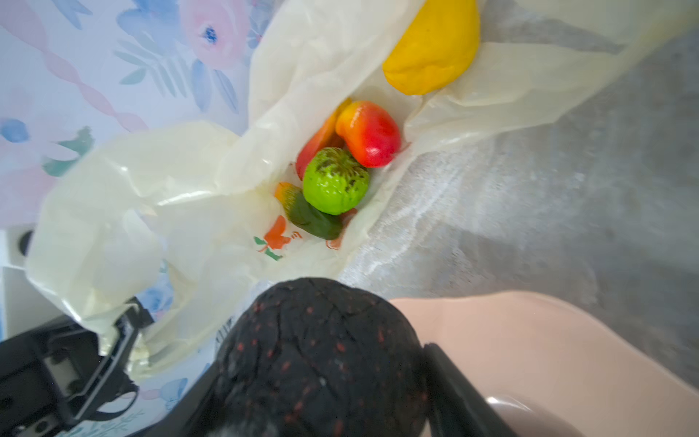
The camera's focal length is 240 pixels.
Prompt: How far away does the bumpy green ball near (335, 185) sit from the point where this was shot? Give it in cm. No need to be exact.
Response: About 25 cm.

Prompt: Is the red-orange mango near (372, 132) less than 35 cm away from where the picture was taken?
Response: Yep.

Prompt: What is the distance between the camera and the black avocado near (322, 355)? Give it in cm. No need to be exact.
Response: About 6 cm.

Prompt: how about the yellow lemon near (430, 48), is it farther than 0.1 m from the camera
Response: Yep.

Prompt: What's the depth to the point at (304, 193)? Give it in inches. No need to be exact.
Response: About 11 in.

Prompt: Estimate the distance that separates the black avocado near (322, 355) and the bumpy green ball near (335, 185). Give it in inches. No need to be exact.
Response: About 8 in.

